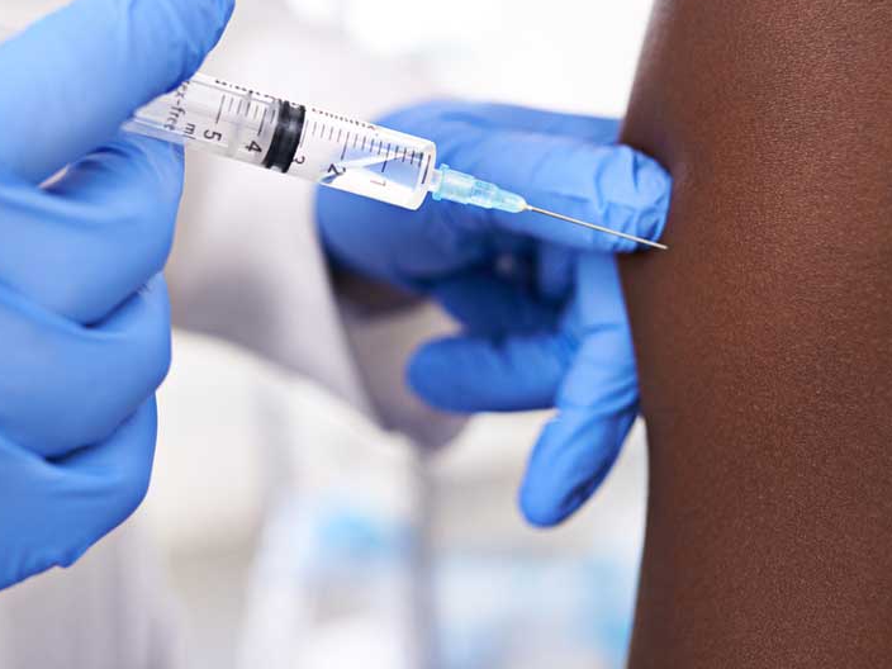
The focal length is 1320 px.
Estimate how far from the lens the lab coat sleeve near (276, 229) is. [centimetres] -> 39.5 centimetres
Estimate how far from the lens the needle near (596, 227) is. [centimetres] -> 27.6 centimetres
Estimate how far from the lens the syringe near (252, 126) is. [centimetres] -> 27.2 centimetres
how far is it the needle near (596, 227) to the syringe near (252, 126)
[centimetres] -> 7.5 centimetres
